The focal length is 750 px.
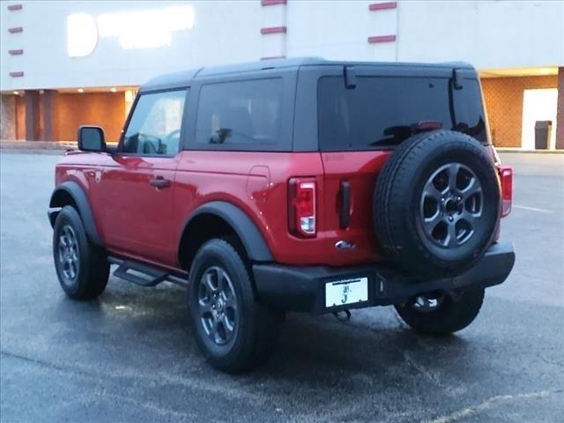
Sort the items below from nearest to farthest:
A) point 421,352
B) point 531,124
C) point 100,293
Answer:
point 421,352
point 100,293
point 531,124

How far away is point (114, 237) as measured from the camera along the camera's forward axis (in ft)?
20.7

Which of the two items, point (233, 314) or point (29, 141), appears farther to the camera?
point (29, 141)

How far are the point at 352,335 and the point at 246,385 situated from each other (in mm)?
1319

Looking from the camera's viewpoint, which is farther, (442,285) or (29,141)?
(29,141)

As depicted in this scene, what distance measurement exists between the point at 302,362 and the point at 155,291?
2.63m

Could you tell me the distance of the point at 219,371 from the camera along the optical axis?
496 centimetres

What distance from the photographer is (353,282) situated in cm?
440

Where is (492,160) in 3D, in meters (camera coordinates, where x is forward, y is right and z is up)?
(4.82, 1.35, 0.33)

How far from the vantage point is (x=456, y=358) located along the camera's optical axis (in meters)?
5.23

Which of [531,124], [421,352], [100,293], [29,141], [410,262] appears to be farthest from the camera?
[29,141]

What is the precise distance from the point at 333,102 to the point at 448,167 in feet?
2.58

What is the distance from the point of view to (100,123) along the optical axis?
4503 cm

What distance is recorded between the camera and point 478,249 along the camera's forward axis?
4.48 metres

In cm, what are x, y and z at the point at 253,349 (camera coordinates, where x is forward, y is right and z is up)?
(466, -18, -86)

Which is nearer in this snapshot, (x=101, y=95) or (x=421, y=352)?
(x=421, y=352)

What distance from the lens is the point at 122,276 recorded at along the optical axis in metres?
6.19

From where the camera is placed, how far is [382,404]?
440 cm

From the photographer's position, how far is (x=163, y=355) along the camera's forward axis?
5363 mm

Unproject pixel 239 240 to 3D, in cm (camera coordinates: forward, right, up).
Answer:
(488, -28, -19)

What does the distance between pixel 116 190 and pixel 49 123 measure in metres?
39.4

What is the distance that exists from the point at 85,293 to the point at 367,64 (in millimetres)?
3596

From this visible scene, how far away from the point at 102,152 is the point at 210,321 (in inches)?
82.3
